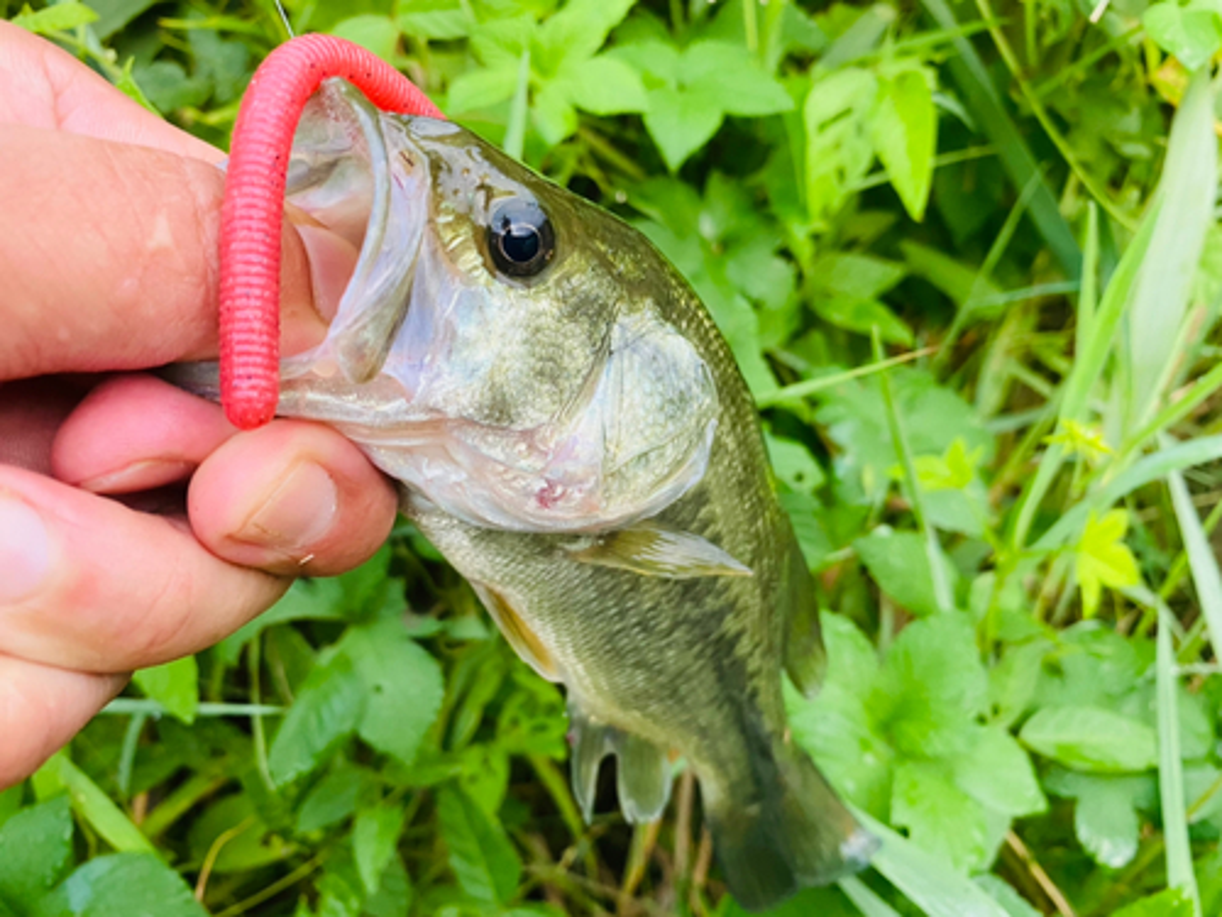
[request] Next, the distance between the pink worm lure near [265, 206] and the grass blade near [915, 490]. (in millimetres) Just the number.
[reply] 140
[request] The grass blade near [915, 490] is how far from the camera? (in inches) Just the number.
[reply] 8.1
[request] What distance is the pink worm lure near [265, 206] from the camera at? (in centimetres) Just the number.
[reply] 10.9
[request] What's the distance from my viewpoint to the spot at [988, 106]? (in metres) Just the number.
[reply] 0.257
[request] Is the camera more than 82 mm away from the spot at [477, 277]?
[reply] Yes.
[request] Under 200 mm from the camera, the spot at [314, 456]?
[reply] Yes.
